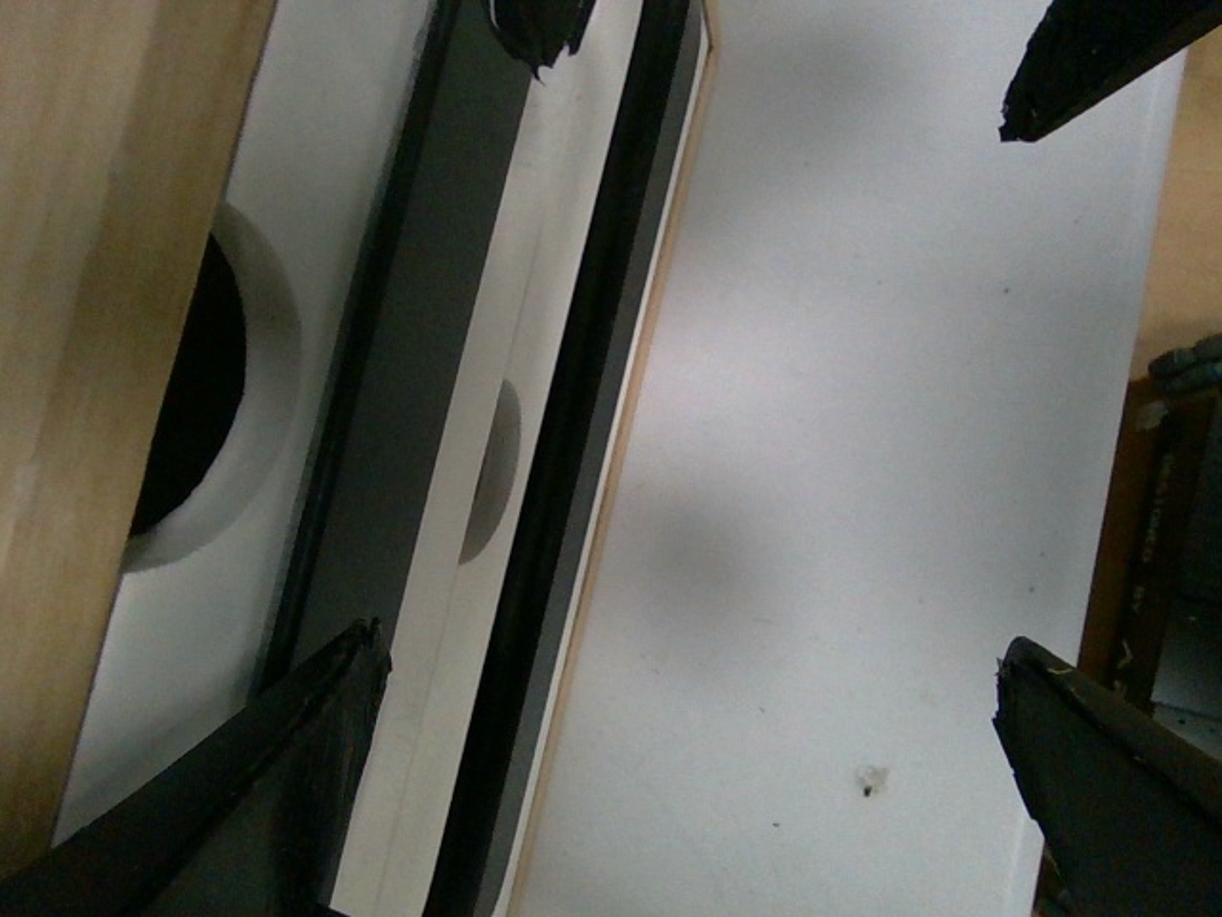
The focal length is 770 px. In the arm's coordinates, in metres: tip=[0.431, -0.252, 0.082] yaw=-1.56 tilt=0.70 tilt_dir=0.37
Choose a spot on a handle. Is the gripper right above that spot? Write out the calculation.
Handle: at (382, 381)
Where the gripper would land: (763, 596)
Gap right in the picture ≈ -0.038 m
Gap up in the picture ≈ 0.032 m
Picture right, in the arm's axes = (cos(yaw), sin(yaw)) = (cos(-1.56), sin(-1.56)) = (0.011, -1.000)
Picture up, in the arm's axes = (-sin(yaw), cos(yaw)) = (1.000, 0.011)
Move = gap right * picture right + gap up * picture up = -0.038 * (0.011, -1.000) + 0.032 * (1.000, 0.011) = (0.032, 0.038) m
Goal = tip + move = (0.431, -0.252) + (0.032, 0.038) = (0.463, -0.214) m
Distance to move = sqrt(0.032^2 + 0.038^2) = 0.050 m
Lined up (within 0.02 m)? 0.050 >= 0.02, so no
